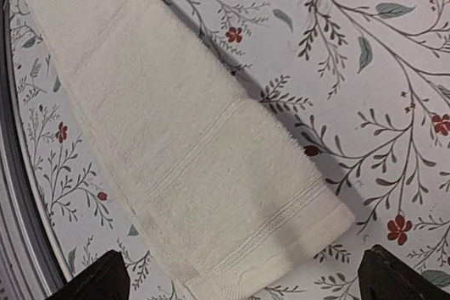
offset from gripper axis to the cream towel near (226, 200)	10 millimeters left and 41 millimeters down
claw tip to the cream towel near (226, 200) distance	94 millimeters
